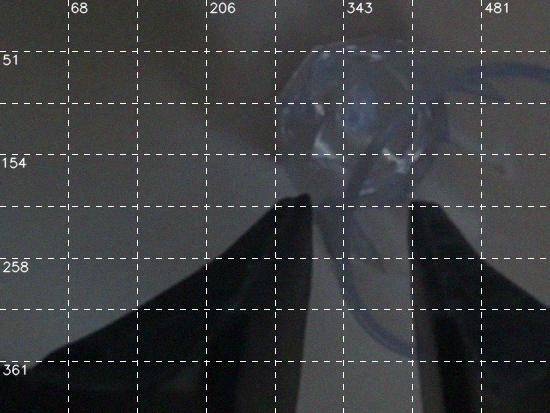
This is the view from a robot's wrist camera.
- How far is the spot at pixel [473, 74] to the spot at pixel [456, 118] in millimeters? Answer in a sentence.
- A string stretched from the spot at pixel [473, 74] to the spot at pixel [456, 118] would measure 13 millimeters.
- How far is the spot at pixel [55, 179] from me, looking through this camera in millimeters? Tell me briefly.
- The spot at pixel [55, 179] sits 187 millimeters from the camera.
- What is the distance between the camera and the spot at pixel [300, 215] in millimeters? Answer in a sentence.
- From the viewpoint of this photo, the spot at pixel [300, 215] is 138 millimeters away.
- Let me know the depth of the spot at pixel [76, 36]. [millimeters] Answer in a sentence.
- The estimated depth of the spot at pixel [76, 36] from the camera is 175 millimeters.
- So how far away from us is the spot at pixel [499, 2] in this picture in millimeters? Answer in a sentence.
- The distance between the lens and the spot at pixel [499, 2] is 201 millimeters.
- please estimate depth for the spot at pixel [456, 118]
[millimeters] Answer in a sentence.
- The camera is separated from the spot at pixel [456, 118] by 202 millimeters.
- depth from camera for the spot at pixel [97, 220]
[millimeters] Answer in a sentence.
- From where the picture was taken, the spot at pixel [97, 220] is about 194 millimeters away.
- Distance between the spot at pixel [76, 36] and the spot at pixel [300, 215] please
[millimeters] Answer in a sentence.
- The vector from the spot at pixel [76, 36] to the spot at pixel [300, 215] has a length of 74 millimeters.
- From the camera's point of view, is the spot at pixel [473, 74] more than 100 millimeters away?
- yes
